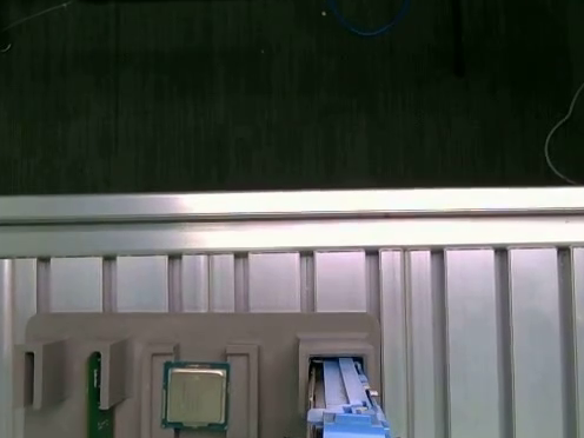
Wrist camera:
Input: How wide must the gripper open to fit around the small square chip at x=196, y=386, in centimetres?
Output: 3.5 cm.
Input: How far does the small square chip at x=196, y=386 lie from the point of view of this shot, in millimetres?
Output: 257 mm.
